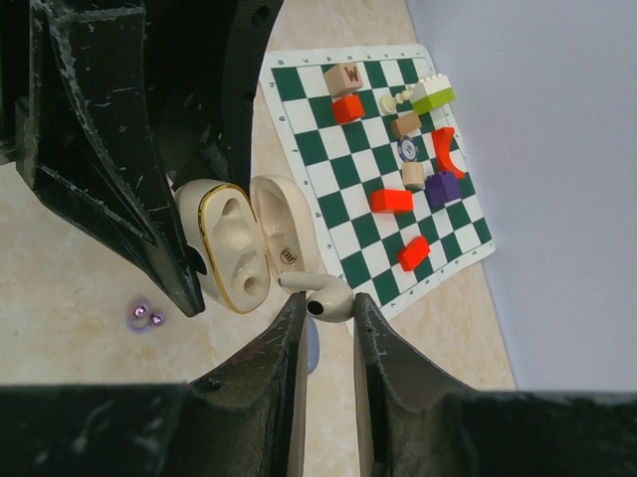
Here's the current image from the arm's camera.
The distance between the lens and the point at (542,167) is 584 mm.
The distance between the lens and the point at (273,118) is 463 mm.
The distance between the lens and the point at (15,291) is 311 mm.
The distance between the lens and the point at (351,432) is 464 mm.
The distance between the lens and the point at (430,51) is 662 mm.
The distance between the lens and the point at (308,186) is 477 mm.
